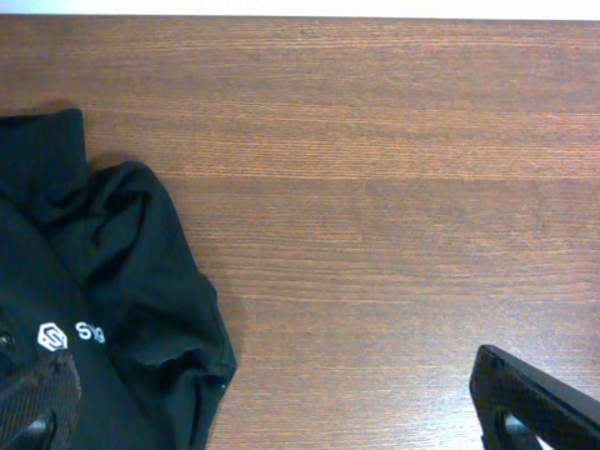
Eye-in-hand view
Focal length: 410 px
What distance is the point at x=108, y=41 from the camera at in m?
0.352 m.
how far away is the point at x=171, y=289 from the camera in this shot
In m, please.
0.304 m.
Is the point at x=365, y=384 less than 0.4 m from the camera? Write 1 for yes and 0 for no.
1
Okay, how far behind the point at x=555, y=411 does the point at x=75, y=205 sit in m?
0.225 m.
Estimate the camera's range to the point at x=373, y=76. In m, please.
0.364 m.
